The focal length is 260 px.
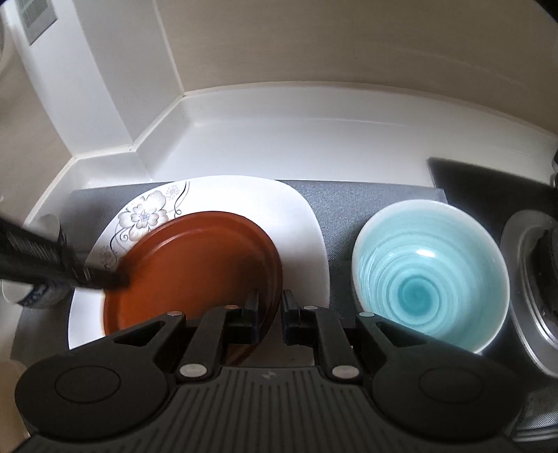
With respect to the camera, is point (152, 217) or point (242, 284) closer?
point (242, 284)

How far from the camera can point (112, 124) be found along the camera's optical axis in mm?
260

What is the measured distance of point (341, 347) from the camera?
0.068 metres

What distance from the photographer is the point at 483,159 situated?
26.1 centimetres

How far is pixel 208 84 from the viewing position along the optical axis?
33.9cm

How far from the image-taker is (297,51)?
27.8 cm

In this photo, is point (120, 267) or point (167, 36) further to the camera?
point (167, 36)

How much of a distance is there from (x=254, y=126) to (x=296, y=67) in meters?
0.106

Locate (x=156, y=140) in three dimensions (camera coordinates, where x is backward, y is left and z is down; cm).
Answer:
(-31.5, 15.6, -12.6)

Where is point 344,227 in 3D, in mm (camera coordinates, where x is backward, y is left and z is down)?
(-223, -65, -5)

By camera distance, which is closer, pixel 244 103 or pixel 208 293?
pixel 208 293

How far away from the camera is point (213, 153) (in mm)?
325

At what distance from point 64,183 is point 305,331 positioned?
394mm

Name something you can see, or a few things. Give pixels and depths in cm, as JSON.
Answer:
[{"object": "large white floral plate", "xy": [244, 195], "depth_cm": 22.6}, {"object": "white desk", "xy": [279, 139], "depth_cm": 32.3}, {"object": "grey mat", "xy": [349, 202], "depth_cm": 23.9}, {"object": "turquoise bowl", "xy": [429, 279], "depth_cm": 17.7}, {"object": "smaller brown plate", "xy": [195, 265], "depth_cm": 18.7}]

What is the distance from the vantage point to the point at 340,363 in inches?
2.35

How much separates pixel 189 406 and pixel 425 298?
0.188m

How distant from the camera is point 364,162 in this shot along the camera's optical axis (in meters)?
0.277

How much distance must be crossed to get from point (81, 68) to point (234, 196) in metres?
0.244
